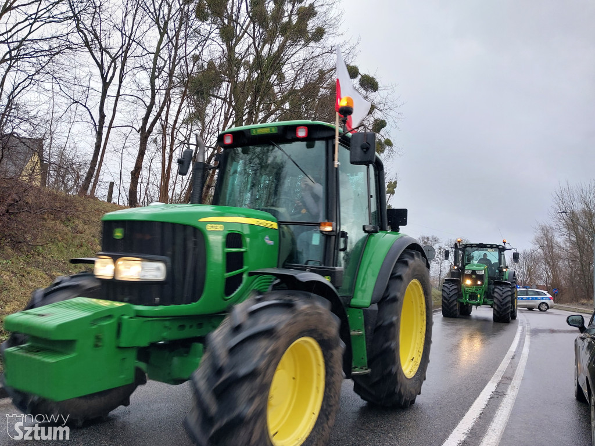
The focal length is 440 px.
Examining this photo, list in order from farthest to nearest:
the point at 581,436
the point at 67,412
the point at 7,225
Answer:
the point at 7,225 → the point at 581,436 → the point at 67,412

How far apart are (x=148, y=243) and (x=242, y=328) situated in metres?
0.92

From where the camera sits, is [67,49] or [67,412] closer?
[67,412]

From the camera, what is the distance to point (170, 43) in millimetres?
15227

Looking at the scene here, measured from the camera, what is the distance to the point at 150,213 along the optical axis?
9.65 ft

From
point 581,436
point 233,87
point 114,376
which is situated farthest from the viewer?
point 233,87

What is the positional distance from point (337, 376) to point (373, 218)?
2.05m

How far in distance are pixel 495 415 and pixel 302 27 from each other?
13.4 meters

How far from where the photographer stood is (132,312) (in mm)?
2660

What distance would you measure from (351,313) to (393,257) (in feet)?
2.35

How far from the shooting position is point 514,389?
5277mm

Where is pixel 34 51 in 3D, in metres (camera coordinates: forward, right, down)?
(9.90, -5.90, -3.84)

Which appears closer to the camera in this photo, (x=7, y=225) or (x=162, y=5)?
(x=7, y=225)

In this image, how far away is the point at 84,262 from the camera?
343cm

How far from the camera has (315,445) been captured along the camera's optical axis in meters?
2.76

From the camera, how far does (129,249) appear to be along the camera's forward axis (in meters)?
2.94

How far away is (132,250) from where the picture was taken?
9.62 feet

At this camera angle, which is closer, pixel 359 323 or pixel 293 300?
pixel 293 300

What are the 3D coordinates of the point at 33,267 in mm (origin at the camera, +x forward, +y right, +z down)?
(8898, -5329, 897)

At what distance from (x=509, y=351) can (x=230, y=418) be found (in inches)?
294

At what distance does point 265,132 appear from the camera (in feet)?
12.7

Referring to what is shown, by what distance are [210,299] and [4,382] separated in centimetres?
124

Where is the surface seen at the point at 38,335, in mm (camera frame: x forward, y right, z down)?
(2373, -1396, 608)
